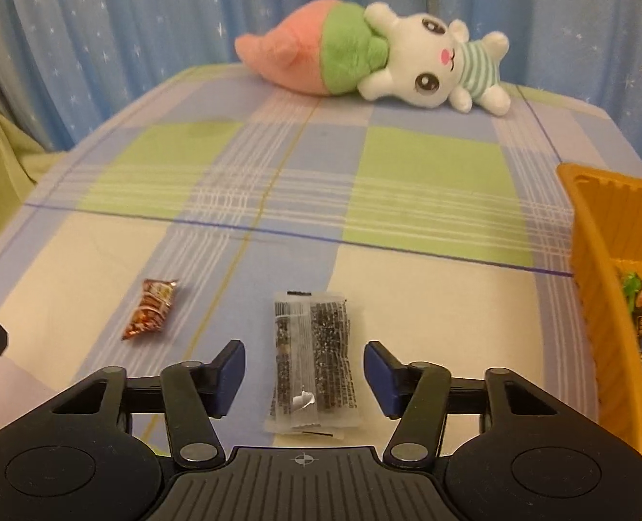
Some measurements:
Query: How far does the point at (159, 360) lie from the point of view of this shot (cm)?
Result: approximately 20.9cm
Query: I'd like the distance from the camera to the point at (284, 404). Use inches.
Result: approximately 6.7in
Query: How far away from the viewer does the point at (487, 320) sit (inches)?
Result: approximately 8.3in
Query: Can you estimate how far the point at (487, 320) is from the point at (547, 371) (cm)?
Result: approximately 5.3cm
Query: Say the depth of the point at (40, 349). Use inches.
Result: approximately 8.5in
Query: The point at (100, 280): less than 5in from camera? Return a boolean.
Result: false
